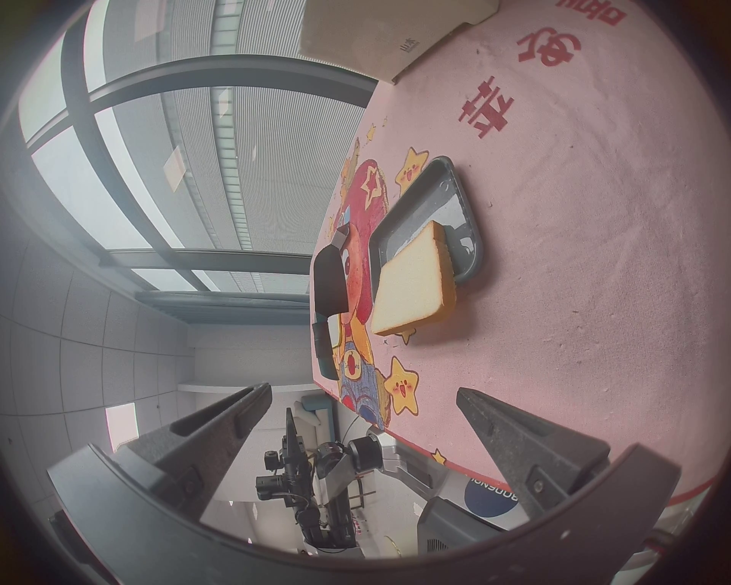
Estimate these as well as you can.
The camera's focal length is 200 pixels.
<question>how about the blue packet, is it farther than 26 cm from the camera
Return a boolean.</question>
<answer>Not visible</answer>
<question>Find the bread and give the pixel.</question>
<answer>x=415, y=283</answer>
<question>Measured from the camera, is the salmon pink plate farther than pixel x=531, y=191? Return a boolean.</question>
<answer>No salmon pink plate in this image</answer>
